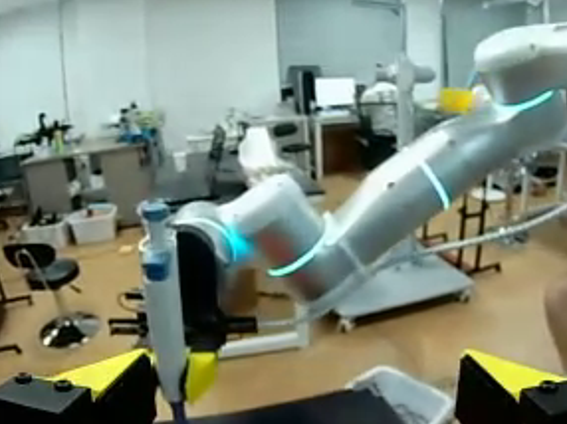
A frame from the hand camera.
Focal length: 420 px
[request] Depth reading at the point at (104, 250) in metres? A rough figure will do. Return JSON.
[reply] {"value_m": 3.1}
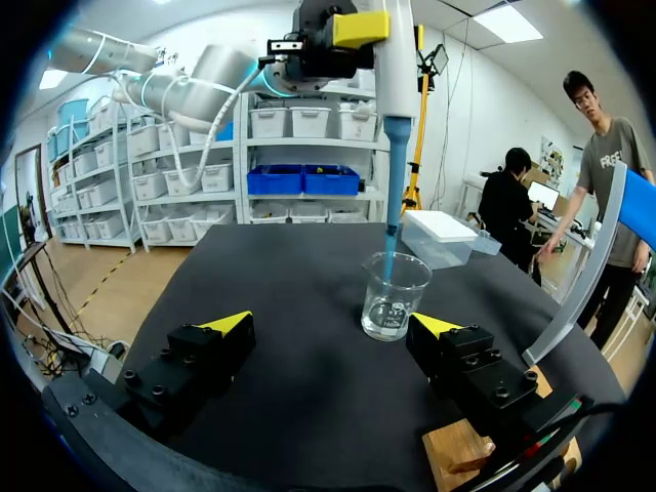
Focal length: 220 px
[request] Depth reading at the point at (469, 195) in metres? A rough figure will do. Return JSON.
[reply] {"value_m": 2.1}
